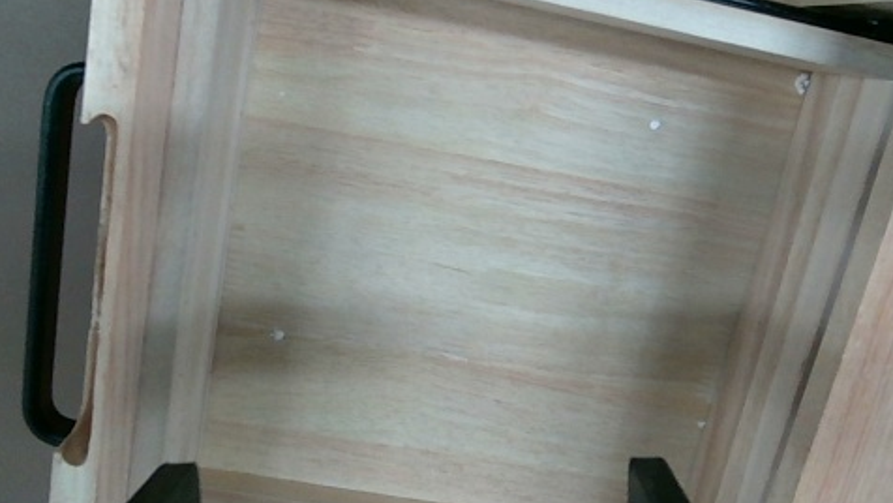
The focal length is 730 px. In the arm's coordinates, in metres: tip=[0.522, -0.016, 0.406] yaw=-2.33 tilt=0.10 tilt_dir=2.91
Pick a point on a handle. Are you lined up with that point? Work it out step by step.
Handle: pixel (47, 423)
Where the gripper would land: (415, 212)
Error right in the image ≈ -0.160 m
Error up in the image ≈ -0.074 m
Image right, in the arm's axes = (cos(yaw), sin(yaw)) = (cos(-2.33), sin(-2.33)) = (-0.688, -0.725)
Image up, in the arm's axes = (-sin(yaw), cos(yaw)) = (0.725, -0.688)
Move = error right × image right + error up × image up = -0.160 × (-0.688, -0.725) + (-0.074) × (0.725, -0.688) = (0.056, 0.167) m
Goal = tip + move = (0.522, -0.016) + (0.056, 0.167) = (0.578, 0.151) m
Length of the move = √(0.056² + 0.167²) = 0.176 m
Lined up (within 0.02 m)? 0.176 ≥ 0.02, so no
